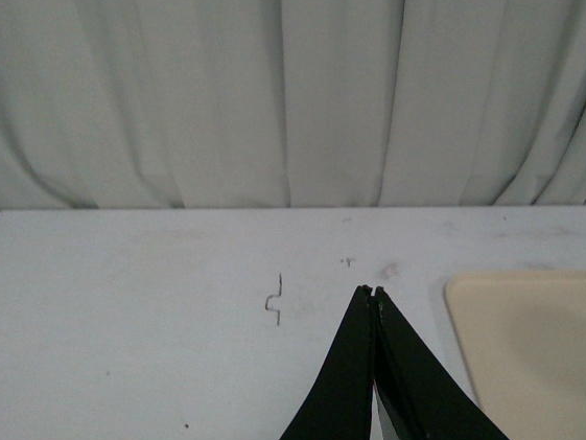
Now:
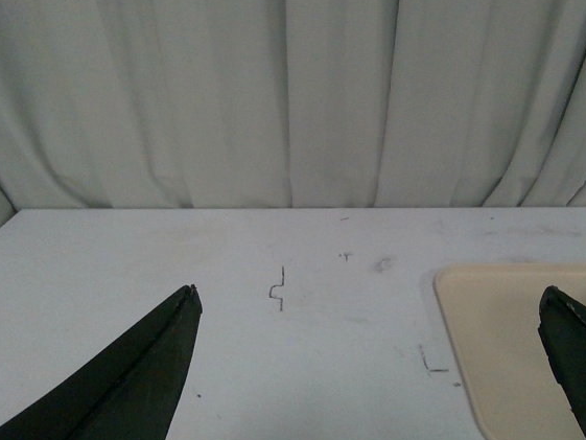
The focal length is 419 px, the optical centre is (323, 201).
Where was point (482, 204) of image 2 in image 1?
[494, 202]
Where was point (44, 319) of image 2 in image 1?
[19, 335]
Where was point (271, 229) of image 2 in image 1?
[267, 232]
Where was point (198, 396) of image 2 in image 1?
[186, 426]
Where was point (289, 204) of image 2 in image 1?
[287, 203]
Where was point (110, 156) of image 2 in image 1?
[93, 154]
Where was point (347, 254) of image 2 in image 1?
[349, 259]
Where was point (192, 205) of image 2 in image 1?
[183, 205]
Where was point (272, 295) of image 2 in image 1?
[268, 307]
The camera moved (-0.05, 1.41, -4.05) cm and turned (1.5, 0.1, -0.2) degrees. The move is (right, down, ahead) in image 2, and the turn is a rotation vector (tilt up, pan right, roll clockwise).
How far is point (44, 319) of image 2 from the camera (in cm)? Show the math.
In image 1: (19, 335)
Lens distortion: small
With the camera's turn undone = (19, 335) rotated by (-1.5, -0.1, 0.2) degrees = (15, 346)
Parallax in x = 15 − 44 = -29 px
Pixels from centre = 15 − 323 = -308 px
Depth = (focal length × move right − pixels from centre × move ahead) / parallax = (419 × (-0.05) − (-308) × (-4.05)) / (-29) = (-20.95 − 1247.4) / (-29) = -1268.35 / (-29) = 43.7 cm
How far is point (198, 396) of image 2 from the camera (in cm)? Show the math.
In image 1: (186, 426)
Lens distortion: small
With the camera's turn undone = (186, 426) rotated by (-1.5, -0.1, 0.2) degrees = (182, 440)
Parallax in y = 440 − 396 = 44 px
Pixels from centre = 440 − 201 = 239 px
Depth = (focal length × move down − pixels from centre × move ahead) / parallax = (419 × 1.41 − 239 × (-4.05)) / 44 = (590.79 − (-967.95)) / 44 = 1558.74 / 44 = 35.4 cm
